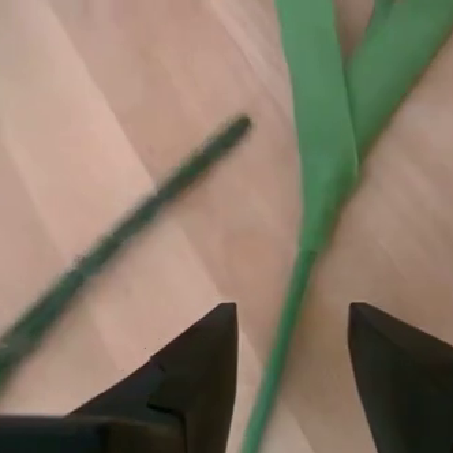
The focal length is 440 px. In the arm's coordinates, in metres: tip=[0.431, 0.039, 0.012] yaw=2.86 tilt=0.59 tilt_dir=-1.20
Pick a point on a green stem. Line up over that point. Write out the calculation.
Green stem: pixel (295, 295)
Going straight down, the gripper lands at: (315, 323)
Offset right in the picture ≈ -0.005 m
Offset up in the picture ≈ 0.008 m
Picture right, in the arm's axes = (cos(yaw), sin(yaw)) = (cos(2.86), sin(2.86)) = (-0.961, 0.278)
Picture up, in the arm's axes = (-sin(yaw), cos(yaw)) = (-0.278, -0.961)
Move = offset right × picture right + offset up × picture up = -0.005 × (-0.961, 0.278) + 0.008 × (-0.278, -0.961) = (0.003, -0.009) m
Goal = tip + move = (0.431, 0.039) + (0.003, -0.009) = (0.434, 0.030) m
Length of the move = √(0.003² + (-0.009)²) = 0.009 m
Lined up before the move (within 0.02 m)? 0.009 < 0.02, so yes
